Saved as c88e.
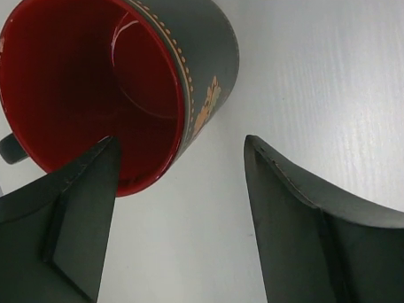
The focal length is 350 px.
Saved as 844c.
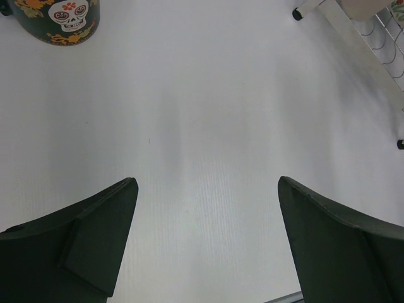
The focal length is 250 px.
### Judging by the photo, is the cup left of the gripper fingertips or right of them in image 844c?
left

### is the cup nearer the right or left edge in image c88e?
left

